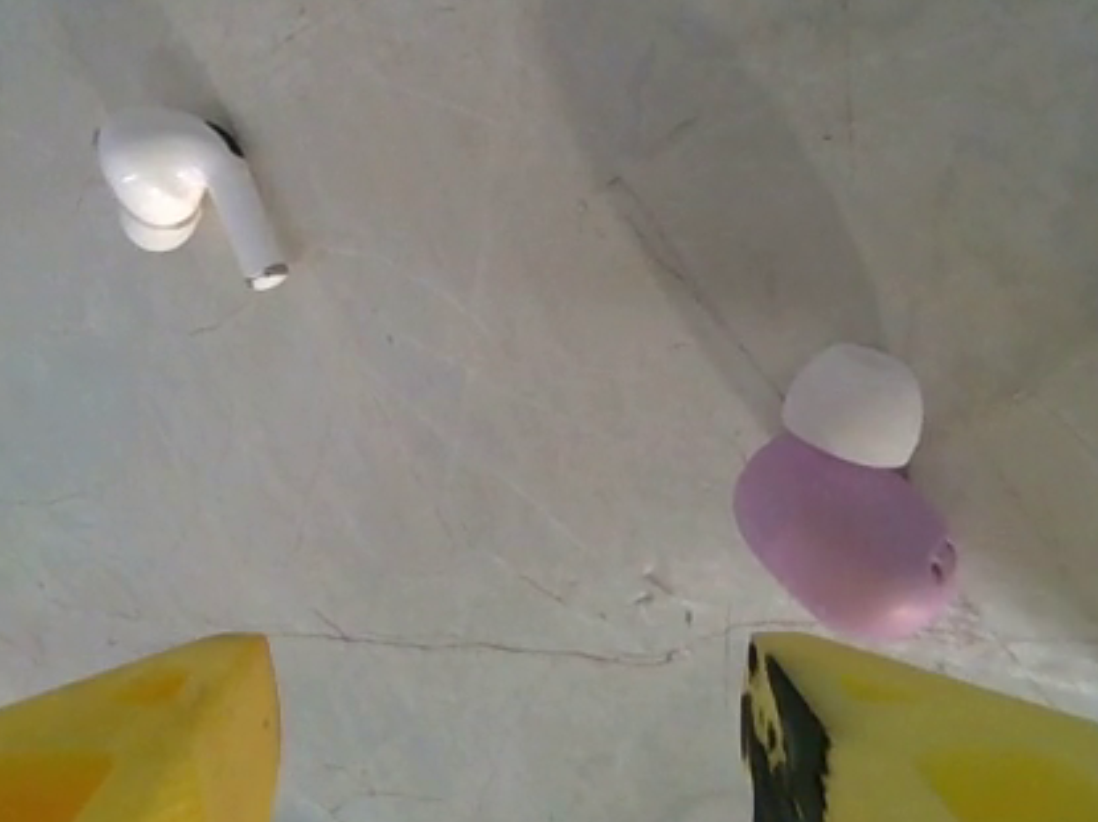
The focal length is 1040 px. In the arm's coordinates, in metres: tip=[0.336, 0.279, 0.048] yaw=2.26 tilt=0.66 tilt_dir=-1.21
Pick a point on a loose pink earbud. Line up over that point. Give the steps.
Loose pink earbud: at (842, 532)
Where the gripper would land: (686, 534)
Gap right in the image ≈ 0.022 m
Gap up in the image ≈ 0.012 m
Image right, in the arm's axes = (cos(yaw), sin(yaw)) = (cos(2.26), sin(2.26)) = (-0.636, 0.772)
Image up, in the arm's axes = (-sin(yaw), cos(yaw)) = (-0.772, -0.636)
Move = gap right × image right + gap up × image up = 0.022 × (-0.636, 0.772) + 0.012 × (-0.772, -0.636) = (-0.023, 0.009) m
New position = tip + move = (0.336, 0.279) + (-0.023, 0.009) = (0.313, 0.288) m
Length of the move = √((-0.023)² + 0.009²) = 0.025 m
Lined up before the move (within 0.02 m)? 0.025 ≥ 0.02, so no
